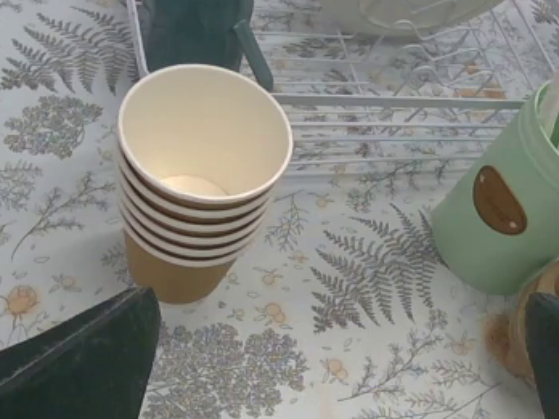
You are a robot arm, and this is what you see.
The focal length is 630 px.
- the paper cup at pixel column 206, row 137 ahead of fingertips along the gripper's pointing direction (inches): 7
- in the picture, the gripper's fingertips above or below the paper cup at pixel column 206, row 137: below
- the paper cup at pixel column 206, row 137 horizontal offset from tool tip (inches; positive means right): -3
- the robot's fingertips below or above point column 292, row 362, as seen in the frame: above
